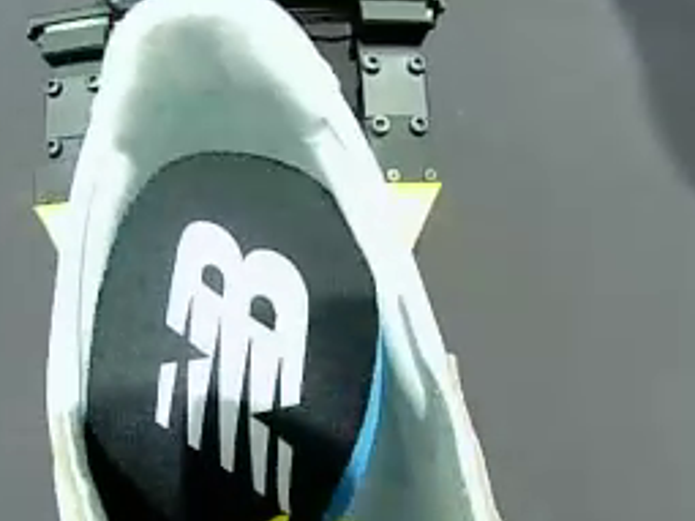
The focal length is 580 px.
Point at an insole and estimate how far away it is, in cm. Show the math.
Pixel: (235, 315)
Endpoints: (91, 364), (377, 364)
Span in the image = 377 - 91 = 286 px
Real span ≈ 6.0 cm
Distance from the camera = focal length · real span / span in the image = 580 · 6.0 / 286 = 12.2 cm
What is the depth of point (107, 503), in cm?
10.7
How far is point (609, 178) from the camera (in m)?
0.23
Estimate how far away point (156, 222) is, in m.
0.12
